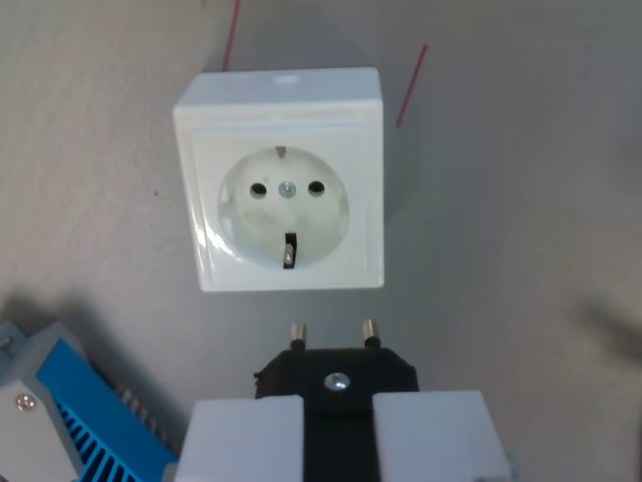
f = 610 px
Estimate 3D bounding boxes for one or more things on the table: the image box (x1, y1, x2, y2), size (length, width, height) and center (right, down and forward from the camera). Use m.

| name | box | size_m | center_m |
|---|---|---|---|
| white power socket | [174, 68, 384, 291] | [0.061, 0.058, 0.051] | [-0.010, -0.023, 0.204] |

